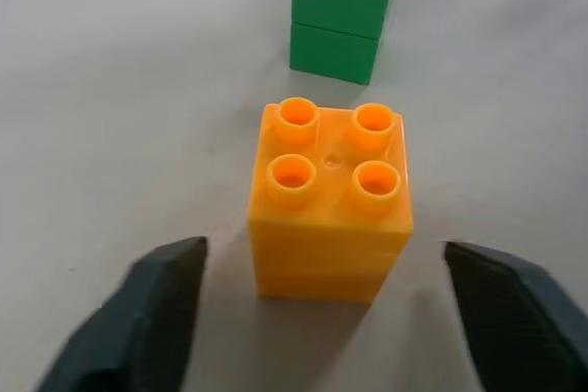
Question: what length is the green cube seen at x=322, y=51
I need it in cm. Round it. Number only.
Answer: 3

Question: Along the viewing direction, how far away is the green cube seen at x=322, y=51, in cm? Round it. Number only.
Answer: 15

Question: Estimate the green cube seen at x=322, y=51's real width, not how big it looks in the image. I need it in cm. Round it. Number only.
Answer: 2

